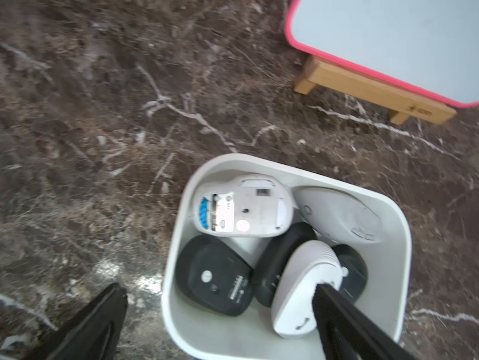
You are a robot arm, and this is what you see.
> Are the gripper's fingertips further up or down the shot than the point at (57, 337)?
Up.
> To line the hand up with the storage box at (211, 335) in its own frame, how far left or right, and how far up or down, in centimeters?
Left 0.8 cm; down 11.7 cm.
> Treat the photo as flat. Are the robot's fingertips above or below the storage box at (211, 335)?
Above.
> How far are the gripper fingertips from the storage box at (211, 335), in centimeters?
12.5 cm.
